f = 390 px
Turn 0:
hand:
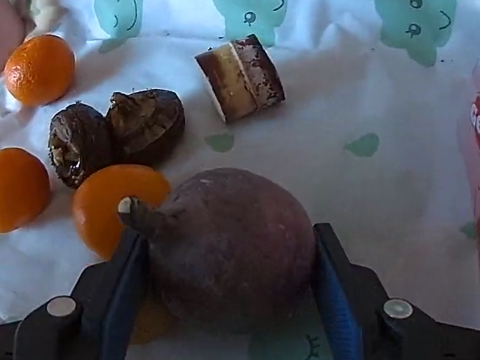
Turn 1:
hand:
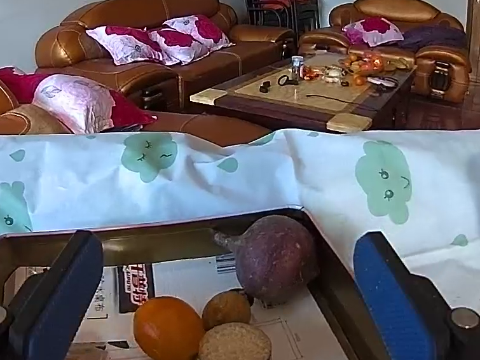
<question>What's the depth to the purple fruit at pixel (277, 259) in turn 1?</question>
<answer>The depth is 19.9 cm.</answer>
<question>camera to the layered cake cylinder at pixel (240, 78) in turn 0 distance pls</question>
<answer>16.0 cm.</answer>
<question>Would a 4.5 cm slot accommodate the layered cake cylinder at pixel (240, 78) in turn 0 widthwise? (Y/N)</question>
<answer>Y</answer>
